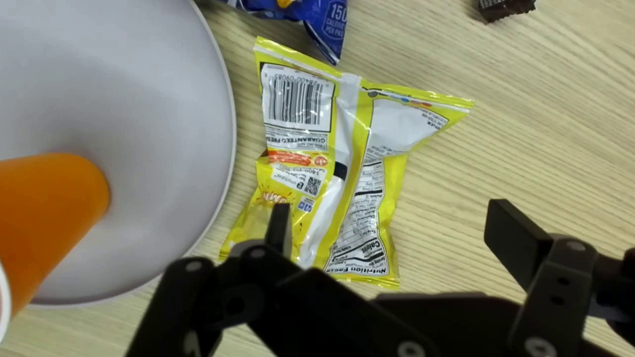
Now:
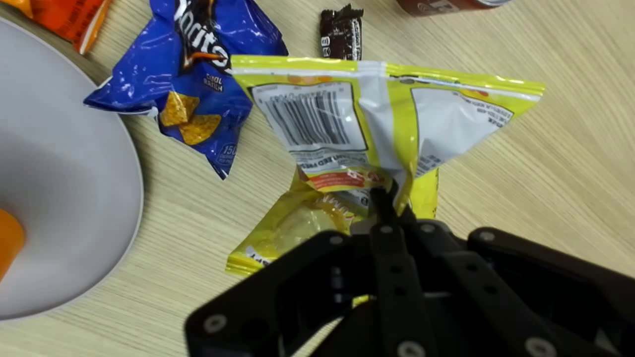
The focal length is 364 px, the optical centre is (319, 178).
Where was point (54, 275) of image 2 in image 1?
[145, 241]
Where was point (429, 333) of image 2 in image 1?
on the gripper
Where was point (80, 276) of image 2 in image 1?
[174, 240]
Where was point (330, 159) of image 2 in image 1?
moved
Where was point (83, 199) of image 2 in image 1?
[167, 132]
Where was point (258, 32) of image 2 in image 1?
out of view
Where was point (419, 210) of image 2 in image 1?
moved
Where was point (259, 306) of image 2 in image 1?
on the gripper
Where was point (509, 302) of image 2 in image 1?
on the gripper
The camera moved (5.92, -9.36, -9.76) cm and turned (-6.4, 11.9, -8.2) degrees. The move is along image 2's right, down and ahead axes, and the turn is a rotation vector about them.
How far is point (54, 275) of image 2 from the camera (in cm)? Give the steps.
Same point in image 1: (145, 241)
Lens distortion: small
With the camera's turn undone = (145, 241) rotated by (6.4, -11.9, 8.2) degrees = (37, 171)
Shift in y = 171 - 275 = -104 px
Pixels from centre = 171 - 178 = -7 px
Depth = (focal length · move down - pixels from centre · move ahead) / shift = (364 · (-9.36) - (-7) · (-9.76)) / (-104) = (-3407.04 - 68.32) / (-104) = -3475.36 / (-104) = 33.4 cm
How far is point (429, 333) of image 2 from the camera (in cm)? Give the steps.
Same point in image 1: it moves with the camera, so can't triangulate
Estimated depth ≈ 7.3 cm
